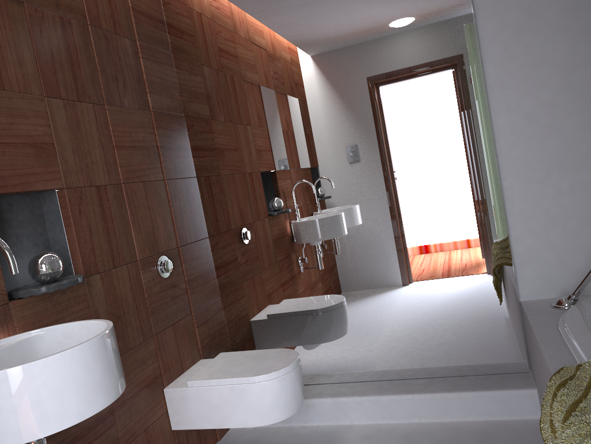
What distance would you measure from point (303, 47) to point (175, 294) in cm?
128

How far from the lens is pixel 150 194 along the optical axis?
2.24 m

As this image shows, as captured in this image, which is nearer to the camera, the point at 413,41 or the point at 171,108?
the point at 413,41

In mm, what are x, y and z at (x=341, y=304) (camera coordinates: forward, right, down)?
(2495, 226, 401)

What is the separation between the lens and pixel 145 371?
2026mm

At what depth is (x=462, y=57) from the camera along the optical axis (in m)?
2.20

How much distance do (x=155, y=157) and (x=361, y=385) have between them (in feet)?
4.77

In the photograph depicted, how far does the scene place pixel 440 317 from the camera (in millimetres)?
2360

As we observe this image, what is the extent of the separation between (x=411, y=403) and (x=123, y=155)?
1.65m

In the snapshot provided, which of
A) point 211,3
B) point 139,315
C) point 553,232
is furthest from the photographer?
point 211,3

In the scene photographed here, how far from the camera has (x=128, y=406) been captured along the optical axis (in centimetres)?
191

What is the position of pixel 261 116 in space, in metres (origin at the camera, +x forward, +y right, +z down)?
(2.50, -0.16, -0.51)

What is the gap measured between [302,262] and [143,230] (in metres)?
0.78

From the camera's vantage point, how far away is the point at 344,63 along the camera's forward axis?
235cm

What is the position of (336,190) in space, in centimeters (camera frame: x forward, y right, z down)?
(243, 20, -15)

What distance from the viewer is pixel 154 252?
7.22 ft

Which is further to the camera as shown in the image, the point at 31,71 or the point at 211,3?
the point at 211,3

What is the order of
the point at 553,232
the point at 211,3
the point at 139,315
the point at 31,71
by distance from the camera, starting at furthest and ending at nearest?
1. the point at 211,3
2. the point at 553,232
3. the point at 139,315
4. the point at 31,71

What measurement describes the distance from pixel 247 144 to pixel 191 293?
77 cm

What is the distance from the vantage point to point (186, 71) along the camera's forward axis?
2.59 meters

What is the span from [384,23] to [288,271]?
1240 millimetres

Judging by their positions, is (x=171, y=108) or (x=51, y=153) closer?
(x=51, y=153)

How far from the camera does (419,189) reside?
2.32m
